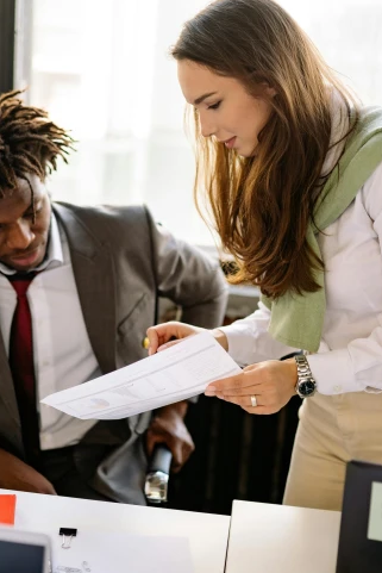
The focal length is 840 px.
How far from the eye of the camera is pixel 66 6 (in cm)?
240

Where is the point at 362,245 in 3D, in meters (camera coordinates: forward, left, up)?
(1.38, -0.28, 0.07)

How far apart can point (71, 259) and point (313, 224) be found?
28.3 inches

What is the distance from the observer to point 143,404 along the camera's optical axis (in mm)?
1403

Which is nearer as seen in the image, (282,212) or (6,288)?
(282,212)

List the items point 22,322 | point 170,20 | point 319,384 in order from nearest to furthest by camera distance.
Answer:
point 319,384
point 22,322
point 170,20

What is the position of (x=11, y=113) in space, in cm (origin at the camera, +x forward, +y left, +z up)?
(192, 42, 40)

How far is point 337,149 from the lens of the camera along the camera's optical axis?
1.41 m

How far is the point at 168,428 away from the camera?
6.42 feet

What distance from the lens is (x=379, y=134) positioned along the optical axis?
4.41ft

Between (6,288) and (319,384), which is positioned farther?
(6,288)

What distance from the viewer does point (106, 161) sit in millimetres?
2523

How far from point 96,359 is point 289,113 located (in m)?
0.83

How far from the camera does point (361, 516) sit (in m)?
1.14

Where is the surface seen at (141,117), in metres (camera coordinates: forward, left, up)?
(2.46, 0.15, 0.50)

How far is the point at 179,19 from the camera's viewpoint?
2.37 metres

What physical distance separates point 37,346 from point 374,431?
835 mm

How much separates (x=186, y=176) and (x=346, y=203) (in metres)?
1.21

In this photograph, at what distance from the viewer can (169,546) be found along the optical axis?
1.32 metres

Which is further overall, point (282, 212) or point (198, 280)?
point (198, 280)

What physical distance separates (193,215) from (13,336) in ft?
2.72

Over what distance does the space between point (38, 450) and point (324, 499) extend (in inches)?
28.2

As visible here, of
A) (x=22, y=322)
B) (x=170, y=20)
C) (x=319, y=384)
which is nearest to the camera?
(x=319, y=384)
